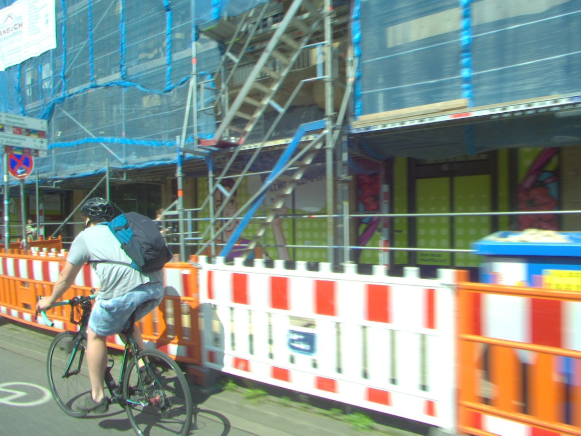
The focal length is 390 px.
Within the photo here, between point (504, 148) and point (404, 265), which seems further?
point (404, 265)

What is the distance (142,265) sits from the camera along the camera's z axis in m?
2.55

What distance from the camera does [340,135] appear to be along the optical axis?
17.4 feet

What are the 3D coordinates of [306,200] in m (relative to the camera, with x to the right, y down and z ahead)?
(0.37, -0.38, 8.89)

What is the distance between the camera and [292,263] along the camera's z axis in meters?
9.04

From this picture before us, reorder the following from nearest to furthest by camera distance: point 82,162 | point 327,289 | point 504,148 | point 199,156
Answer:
point 504,148 → point 199,156 → point 327,289 → point 82,162

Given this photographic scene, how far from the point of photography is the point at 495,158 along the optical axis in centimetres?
718

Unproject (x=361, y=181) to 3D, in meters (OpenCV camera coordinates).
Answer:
(1.50, -0.73, 8.16)

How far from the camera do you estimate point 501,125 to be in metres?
4.85

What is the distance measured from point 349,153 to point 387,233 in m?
1.63

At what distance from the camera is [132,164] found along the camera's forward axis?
29.1ft

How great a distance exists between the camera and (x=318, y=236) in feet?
28.6

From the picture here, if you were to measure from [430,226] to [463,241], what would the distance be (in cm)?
70

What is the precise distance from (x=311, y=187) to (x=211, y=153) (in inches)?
107

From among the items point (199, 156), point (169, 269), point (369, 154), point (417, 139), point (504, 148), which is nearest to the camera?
point (169, 269)

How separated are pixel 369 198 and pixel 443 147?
106 inches

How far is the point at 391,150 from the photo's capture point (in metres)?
6.03

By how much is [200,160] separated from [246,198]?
7.78ft

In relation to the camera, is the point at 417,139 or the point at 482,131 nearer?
the point at 482,131

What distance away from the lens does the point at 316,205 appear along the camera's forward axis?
8.75 m

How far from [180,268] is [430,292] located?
6021 millimetres

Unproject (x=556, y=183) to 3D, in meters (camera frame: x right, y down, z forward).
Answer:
(4.35, -0.54, 6.29)

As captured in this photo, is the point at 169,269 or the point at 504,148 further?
the point at 504,148
